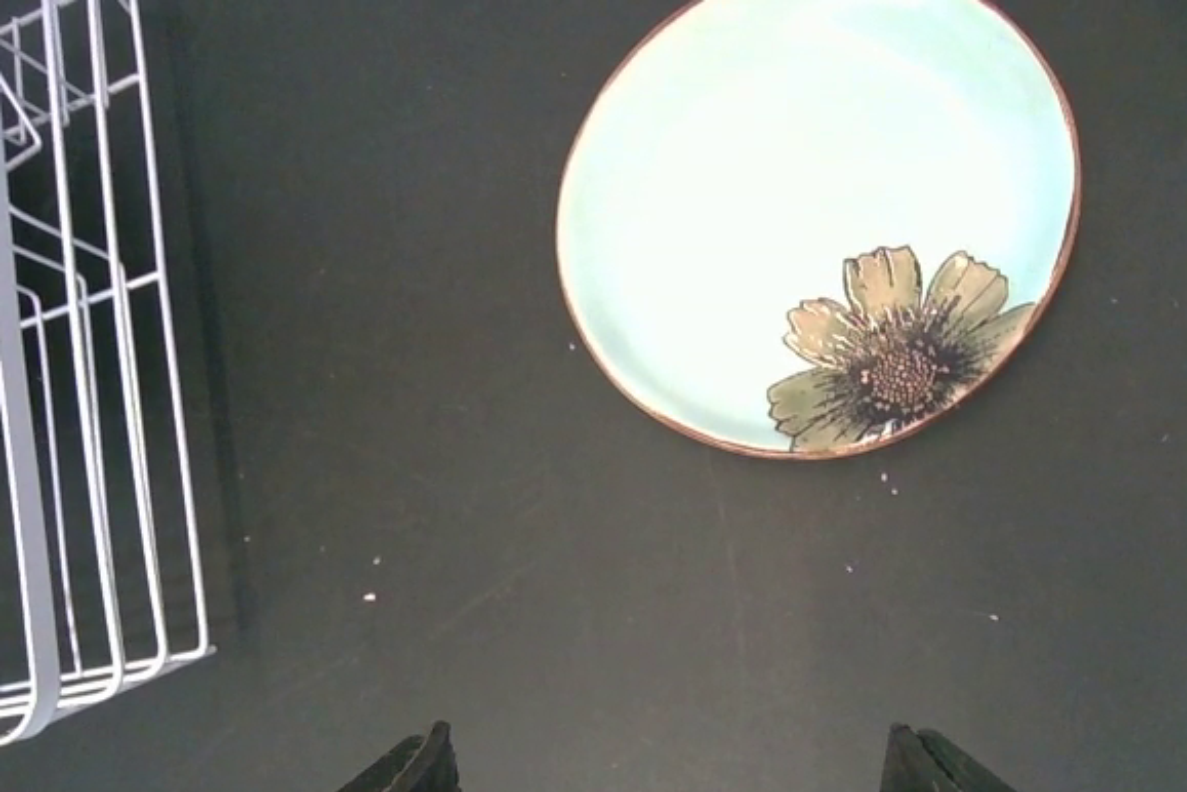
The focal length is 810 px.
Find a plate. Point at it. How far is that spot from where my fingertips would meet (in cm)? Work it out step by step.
Where the fingertips would meet: pixel (671, 774), depth ≈ 9.6 cm
Plate: pixel (816, 216), depth ≈ 32.6 cm
Ahead = object depth - fingertip depth = 32.6 - 9.6 = 23.0 cm
Right of the fingertips ≈ 6.6 cm
Down from the fingertips ≈ -14.7 cm
Distance = √(ahead² + right² + down²) = √(23.0² + 6.6² + (-14.7)²) = 28.1 cm
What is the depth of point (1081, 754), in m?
0.295
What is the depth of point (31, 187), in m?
0.459
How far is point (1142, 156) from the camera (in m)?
0.297
